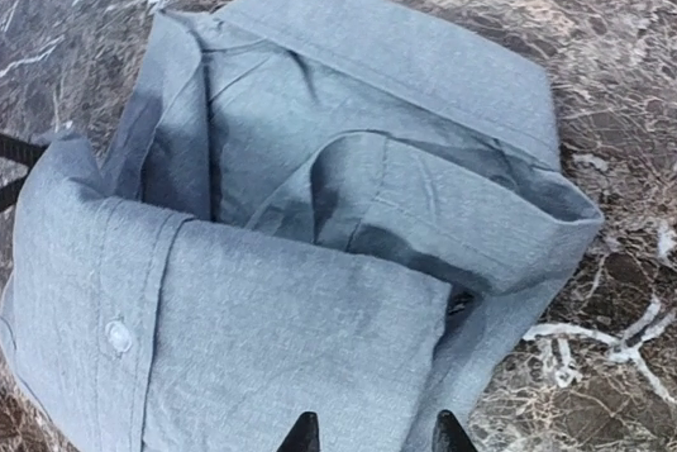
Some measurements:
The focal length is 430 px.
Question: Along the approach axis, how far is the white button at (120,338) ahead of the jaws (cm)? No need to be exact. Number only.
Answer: 4

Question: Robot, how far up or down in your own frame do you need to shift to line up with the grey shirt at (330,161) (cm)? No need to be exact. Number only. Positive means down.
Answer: -3

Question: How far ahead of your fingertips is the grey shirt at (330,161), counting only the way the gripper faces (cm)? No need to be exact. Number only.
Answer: 9

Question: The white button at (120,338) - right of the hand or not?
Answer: no

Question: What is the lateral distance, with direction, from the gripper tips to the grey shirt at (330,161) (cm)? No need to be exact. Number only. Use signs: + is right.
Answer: -2

